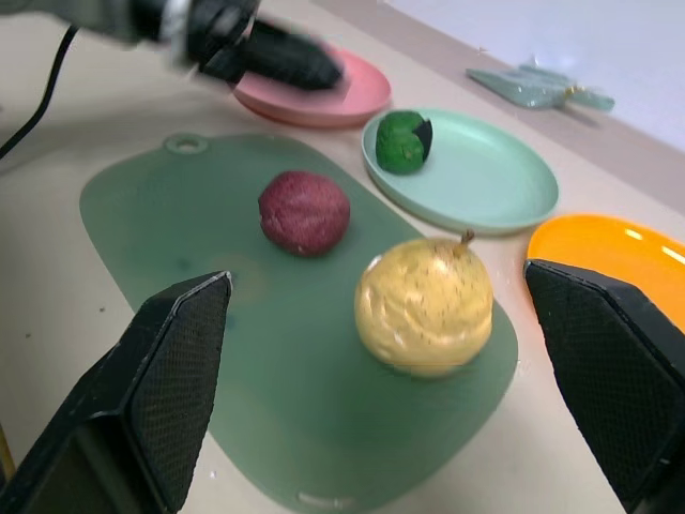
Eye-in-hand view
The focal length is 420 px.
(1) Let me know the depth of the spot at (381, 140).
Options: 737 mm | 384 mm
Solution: 384 mm
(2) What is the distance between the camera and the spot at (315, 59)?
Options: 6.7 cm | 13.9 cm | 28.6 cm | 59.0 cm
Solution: 28.6 cm
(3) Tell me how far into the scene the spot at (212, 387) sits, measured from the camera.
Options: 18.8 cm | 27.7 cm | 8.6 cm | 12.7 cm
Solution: 8.6 cm
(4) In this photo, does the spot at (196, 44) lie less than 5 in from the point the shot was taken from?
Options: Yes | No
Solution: No
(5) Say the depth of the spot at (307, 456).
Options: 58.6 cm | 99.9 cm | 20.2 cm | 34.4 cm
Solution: 20.2 cm
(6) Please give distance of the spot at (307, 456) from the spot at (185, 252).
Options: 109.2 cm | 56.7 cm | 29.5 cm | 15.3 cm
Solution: 15.3 cm
